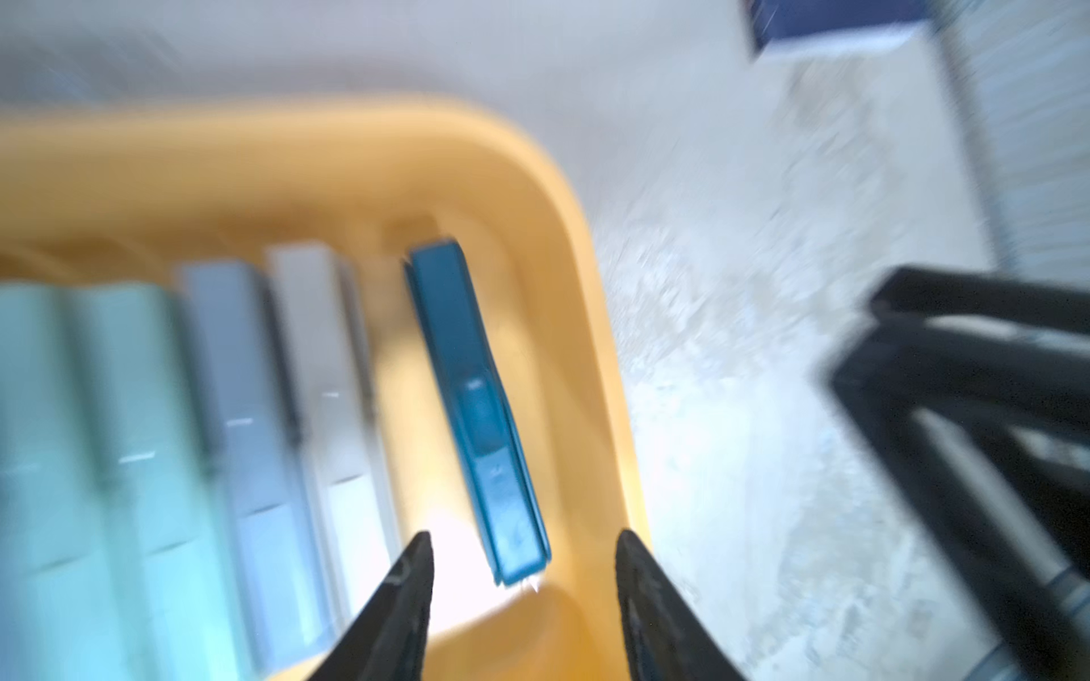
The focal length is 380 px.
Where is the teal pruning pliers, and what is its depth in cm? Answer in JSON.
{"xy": [472, 407], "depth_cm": 16.0}
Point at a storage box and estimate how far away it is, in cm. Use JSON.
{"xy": [560, 236], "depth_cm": 14.0}
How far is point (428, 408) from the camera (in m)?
0.174
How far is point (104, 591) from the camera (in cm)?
11.8
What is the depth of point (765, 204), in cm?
23.6
